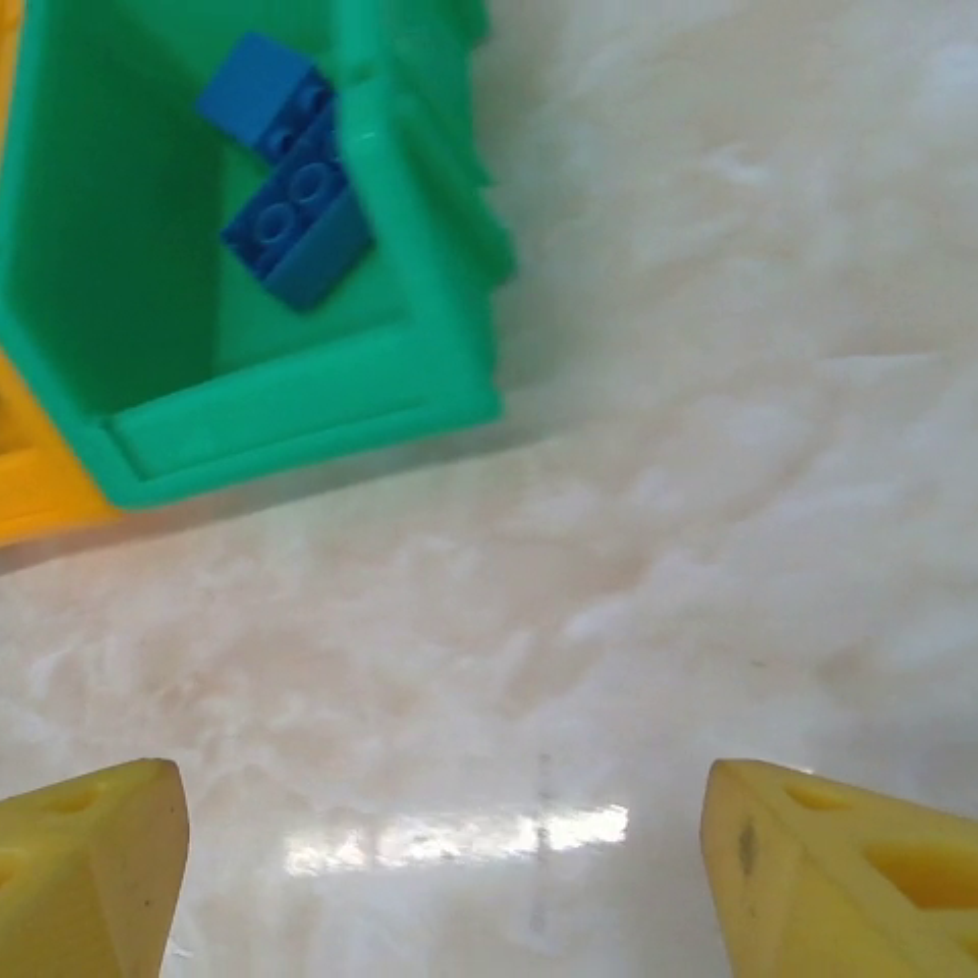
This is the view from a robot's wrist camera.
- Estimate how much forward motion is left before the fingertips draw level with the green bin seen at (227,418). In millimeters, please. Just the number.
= 125
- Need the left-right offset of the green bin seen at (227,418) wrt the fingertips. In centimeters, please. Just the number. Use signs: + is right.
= -5.5
